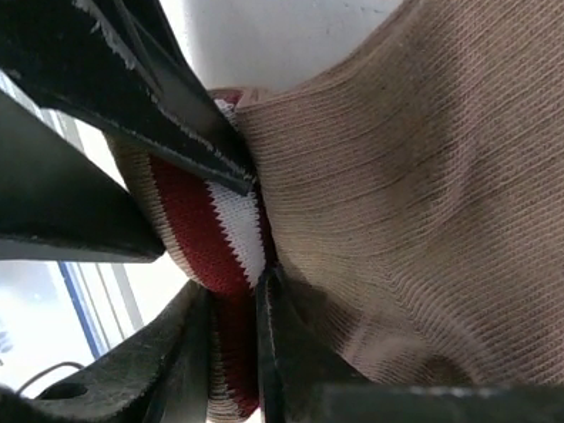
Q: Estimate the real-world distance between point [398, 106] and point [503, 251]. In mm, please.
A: 31 millimetres
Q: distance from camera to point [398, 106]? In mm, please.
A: 103 millimetres
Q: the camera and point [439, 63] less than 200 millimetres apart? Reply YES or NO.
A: YES
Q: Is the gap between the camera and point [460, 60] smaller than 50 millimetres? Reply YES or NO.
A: NO
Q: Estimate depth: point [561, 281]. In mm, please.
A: 93 millimetres
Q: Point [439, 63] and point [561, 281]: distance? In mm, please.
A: 41 millimetres
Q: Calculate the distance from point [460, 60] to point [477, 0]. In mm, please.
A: 9 millimetres
